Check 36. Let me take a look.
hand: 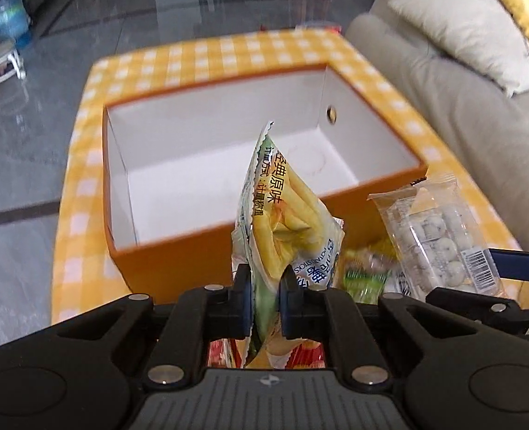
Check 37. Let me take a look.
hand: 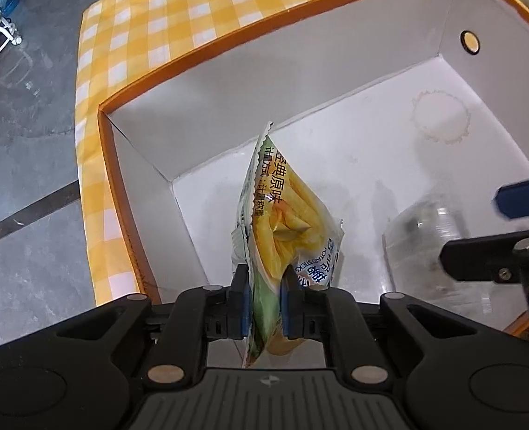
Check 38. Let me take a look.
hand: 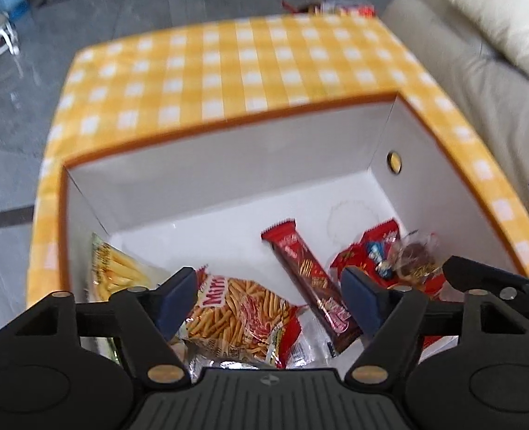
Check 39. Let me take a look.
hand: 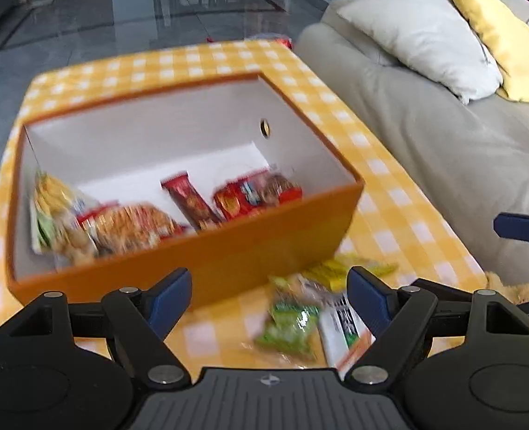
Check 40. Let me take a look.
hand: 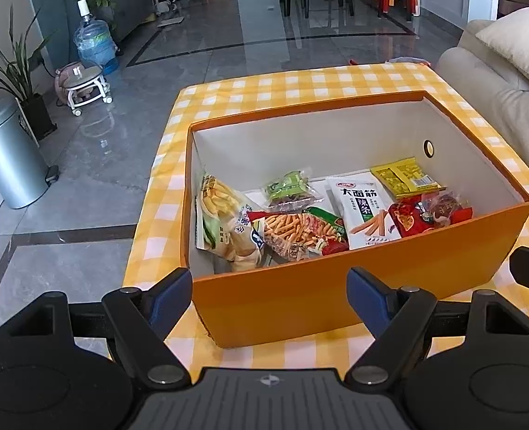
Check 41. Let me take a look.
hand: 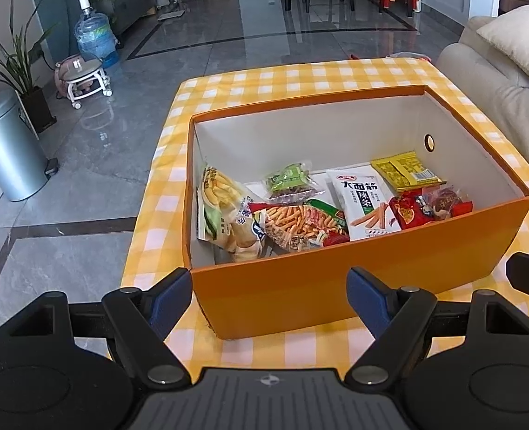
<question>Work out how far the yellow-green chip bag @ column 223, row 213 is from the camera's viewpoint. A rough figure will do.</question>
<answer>It's 315 millimeters away.</answer>
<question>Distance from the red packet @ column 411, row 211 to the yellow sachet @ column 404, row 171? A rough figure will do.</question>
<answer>They're about 75 millimeters apart.</answer>
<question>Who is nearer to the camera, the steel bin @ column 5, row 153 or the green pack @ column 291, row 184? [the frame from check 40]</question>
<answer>Looks like the green pack.</answer>
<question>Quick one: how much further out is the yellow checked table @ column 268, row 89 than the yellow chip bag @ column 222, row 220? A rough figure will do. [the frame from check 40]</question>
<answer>Looks like 337 millimeters.</answer>
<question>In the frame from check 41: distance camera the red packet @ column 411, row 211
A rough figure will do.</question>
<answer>Estimated at 348 millimeters.</answer>
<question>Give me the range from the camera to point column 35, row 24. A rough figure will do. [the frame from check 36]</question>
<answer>1933 millimeters or so.</answer>
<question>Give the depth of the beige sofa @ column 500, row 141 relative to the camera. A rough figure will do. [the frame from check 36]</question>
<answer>Roughly 544 millimeters from the viewpoint.</answer>
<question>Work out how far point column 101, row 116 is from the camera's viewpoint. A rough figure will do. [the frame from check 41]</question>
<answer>I'd say 1527 millimeters.</answer>
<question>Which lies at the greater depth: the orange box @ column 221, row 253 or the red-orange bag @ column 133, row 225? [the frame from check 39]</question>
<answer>Looks like the red-orange bag.</answer>
